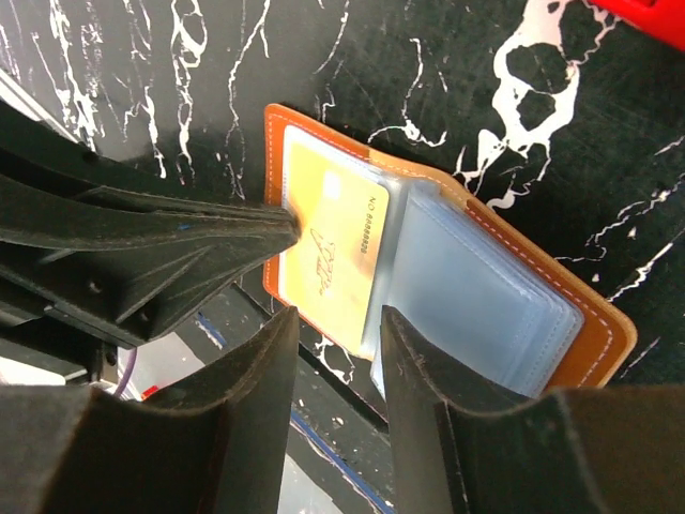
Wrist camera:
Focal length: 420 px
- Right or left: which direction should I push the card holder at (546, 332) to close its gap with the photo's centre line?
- Left
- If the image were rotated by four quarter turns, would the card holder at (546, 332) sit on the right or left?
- Right
